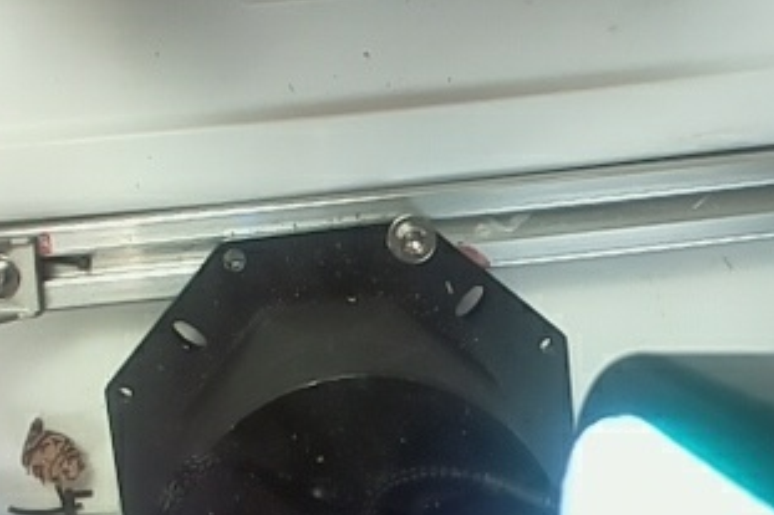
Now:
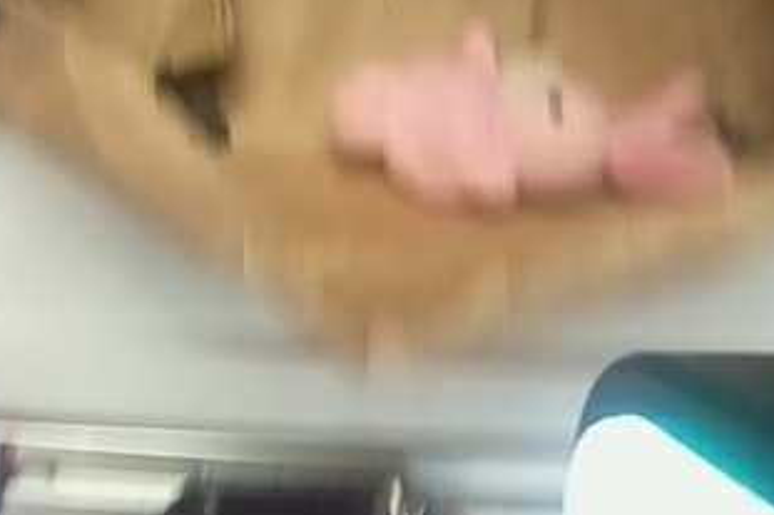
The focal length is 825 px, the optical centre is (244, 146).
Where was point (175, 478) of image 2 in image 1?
[203, 252]
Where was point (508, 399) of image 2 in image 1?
[497, 131]
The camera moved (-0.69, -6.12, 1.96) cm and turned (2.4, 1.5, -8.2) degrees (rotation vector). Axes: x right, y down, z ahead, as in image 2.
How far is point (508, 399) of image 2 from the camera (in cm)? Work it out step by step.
Match in image 1: (497, 131)
Lens distortion: small
Without the rotation = (497, 131) rotated by (-2.4, -1.5, 8.2) degrees = (471, 200)
Shift in y = 200 - 399 = -199 px
Pixels from centre = 200 - 146 = 54 px
Depth = (focal length · move down - pixels from centre · move ahead) / shift = (825 · (-6.12) - 54 · 1.96) / (-199) = (-5049 - 105.84) / (-199) = -5154.84 / (-199) = 25.9 cm
